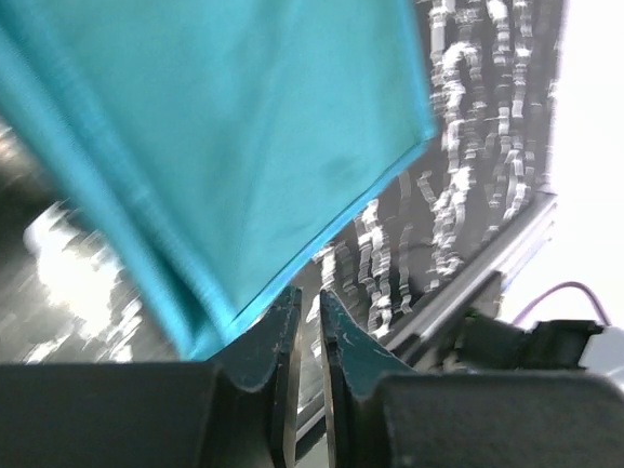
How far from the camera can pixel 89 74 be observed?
16.0cm

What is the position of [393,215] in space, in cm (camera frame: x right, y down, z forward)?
(6.4, -1.4, 33.3)

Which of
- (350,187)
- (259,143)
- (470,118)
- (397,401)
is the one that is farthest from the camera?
(470,118)

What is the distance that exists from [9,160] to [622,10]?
2.012 feet

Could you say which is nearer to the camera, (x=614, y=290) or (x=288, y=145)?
(x=288, y=145)

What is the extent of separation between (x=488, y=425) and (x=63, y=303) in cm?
18.7

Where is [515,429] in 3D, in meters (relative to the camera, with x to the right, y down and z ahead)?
(0.016, 0.015, 0.031)

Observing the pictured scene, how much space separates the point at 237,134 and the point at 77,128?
0.075 metres

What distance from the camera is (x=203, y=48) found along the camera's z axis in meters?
0.191

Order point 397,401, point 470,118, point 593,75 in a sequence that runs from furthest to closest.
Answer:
point 593,75 → point 470,118 → point 397,401

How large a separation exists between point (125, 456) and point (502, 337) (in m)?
0.459

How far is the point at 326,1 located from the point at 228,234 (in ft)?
0.456

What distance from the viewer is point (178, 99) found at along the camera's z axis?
7.39 inches

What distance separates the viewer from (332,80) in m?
0.251

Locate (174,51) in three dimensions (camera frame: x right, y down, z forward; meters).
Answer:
(-0.059, -0.078, 0.182)

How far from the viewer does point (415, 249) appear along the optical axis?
0.371 m

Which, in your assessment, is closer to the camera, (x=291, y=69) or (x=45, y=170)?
(x=45, y=170)

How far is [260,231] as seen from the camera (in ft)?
0.777

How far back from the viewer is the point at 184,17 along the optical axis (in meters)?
0.182

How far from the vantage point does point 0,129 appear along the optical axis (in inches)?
5.86

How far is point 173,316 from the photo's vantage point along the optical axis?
199 millimetres

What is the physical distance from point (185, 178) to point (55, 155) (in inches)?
2.16
